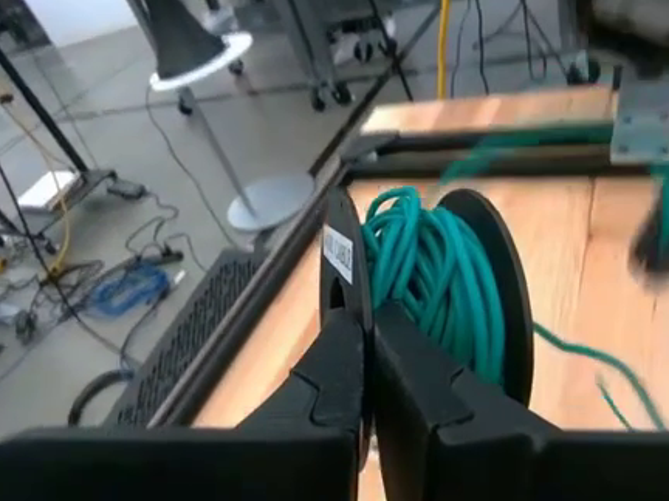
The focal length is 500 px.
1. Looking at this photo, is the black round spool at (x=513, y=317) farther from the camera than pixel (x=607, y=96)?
no
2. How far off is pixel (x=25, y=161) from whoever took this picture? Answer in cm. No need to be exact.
320
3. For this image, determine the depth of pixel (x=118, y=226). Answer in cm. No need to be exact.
236
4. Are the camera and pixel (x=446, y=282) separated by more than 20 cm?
no
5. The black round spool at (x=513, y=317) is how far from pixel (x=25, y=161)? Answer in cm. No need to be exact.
377
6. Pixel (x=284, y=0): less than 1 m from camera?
no
